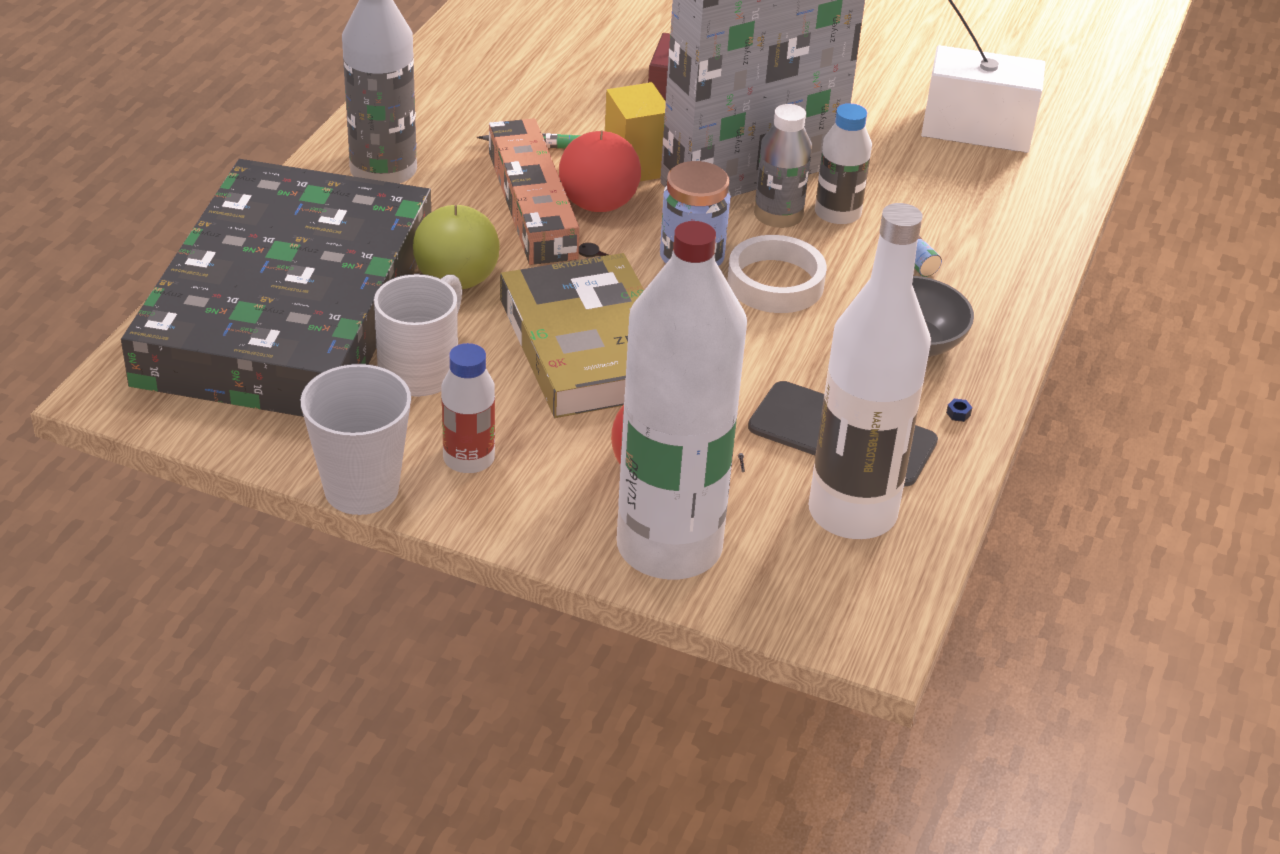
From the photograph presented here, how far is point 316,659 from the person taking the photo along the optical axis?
2467 millimetres

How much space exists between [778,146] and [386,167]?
395 millimetres

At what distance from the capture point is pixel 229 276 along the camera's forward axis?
1745 mm

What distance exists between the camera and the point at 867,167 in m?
1.92

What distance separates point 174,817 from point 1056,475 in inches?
52.06

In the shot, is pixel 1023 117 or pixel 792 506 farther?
pixel 1023 117

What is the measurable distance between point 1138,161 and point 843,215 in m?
1.66

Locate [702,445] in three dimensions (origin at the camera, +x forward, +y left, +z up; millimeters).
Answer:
(1472, -47, -14)

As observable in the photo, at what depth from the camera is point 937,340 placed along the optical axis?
71.21 inches

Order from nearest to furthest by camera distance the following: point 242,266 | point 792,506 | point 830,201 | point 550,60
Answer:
point 792,506 < point 242,266 < point 830,201 < point 550,60

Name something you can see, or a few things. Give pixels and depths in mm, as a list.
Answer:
- jar [695,201]: 1815 mm
- cup [362,457]: 1548 mm

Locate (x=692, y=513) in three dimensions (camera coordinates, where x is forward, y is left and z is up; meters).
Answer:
(1.517, -0.041, -0.068)

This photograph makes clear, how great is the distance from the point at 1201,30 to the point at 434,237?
247.2cm

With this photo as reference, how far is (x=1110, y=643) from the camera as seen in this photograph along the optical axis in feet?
8.38

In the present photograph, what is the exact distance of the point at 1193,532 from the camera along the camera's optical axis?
8.936 ft

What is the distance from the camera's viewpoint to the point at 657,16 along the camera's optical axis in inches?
88.48

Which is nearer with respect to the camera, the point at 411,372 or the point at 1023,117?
the point at 411,372

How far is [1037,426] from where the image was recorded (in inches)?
113.40
